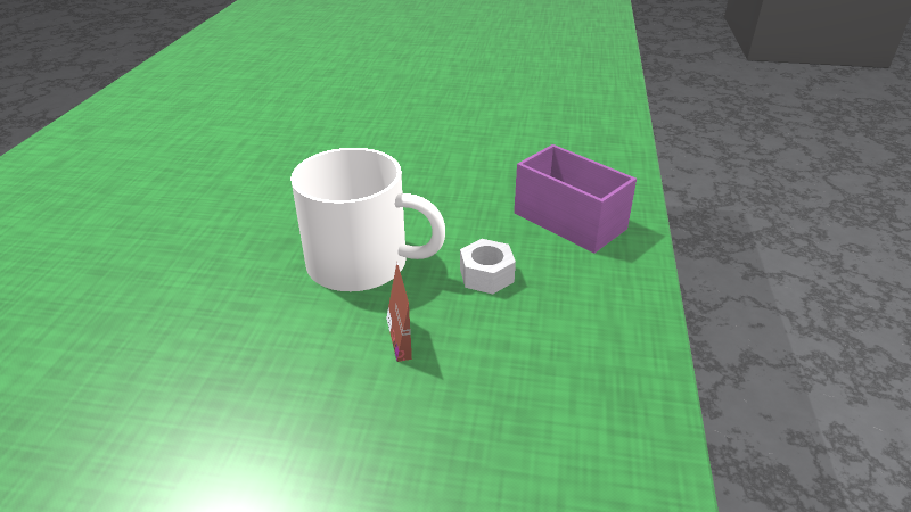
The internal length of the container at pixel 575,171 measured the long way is 8.0 cm.
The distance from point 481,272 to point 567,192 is 10.3 cm.
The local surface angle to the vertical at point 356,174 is 0 degrees.
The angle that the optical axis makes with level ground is 37 degrees.
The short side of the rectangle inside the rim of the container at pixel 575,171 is 4.3 cm.
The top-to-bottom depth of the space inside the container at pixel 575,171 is 4.7 cm.
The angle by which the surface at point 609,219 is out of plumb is 0 degrees.
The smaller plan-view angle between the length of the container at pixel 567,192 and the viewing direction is 46 degrees.
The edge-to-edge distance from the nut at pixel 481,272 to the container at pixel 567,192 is 6.1 cm.
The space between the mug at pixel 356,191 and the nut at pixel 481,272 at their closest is 1.8 cm.
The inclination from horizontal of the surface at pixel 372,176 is 90 degrees.
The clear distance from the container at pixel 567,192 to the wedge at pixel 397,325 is 16.0 cm.
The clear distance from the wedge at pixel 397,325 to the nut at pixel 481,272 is 5.7 cm.
